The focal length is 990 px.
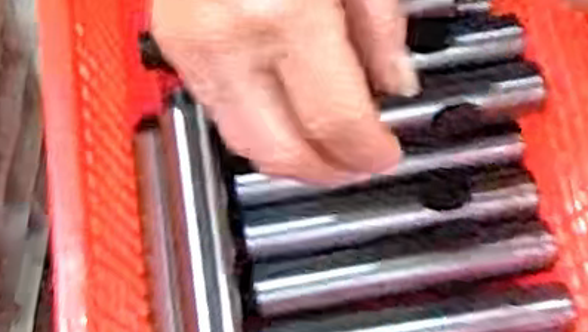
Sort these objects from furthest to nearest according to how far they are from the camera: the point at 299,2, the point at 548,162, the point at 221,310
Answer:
the point at 548,162 > the point at 221,310 > the point at 299,2

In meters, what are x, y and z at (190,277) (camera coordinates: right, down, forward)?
(-0.046, 0.049, 0.435)

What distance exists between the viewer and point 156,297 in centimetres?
44.6

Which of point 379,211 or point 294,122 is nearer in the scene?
point 294,122

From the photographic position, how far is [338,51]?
0.316 meters

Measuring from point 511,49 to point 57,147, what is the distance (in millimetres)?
216

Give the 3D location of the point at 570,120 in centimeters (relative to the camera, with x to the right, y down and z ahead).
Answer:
(12.6, -2.1, 45.7)

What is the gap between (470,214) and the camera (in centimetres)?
46.7

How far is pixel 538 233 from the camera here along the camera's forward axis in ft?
1.513

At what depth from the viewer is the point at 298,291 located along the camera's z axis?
1.462ft

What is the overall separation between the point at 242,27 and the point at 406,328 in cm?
18.9

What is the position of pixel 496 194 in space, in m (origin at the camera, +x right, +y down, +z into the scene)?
(0.096, 0.014, 0.470)

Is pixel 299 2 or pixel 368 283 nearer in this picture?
pixel 299 2

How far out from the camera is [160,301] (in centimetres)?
44.4

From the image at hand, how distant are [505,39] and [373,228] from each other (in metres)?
0.108

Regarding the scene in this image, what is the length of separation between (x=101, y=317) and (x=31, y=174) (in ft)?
1.662

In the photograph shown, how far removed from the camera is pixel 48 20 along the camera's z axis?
1.357 ft

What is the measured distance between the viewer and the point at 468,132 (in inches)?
19.18

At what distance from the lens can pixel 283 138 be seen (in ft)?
1.071

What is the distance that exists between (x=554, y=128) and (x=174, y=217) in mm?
182

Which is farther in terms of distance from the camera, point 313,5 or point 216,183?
point 216,183

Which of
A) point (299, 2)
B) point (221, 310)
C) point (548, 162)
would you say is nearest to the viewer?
point (299, 2)

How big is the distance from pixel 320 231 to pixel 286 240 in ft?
0.055
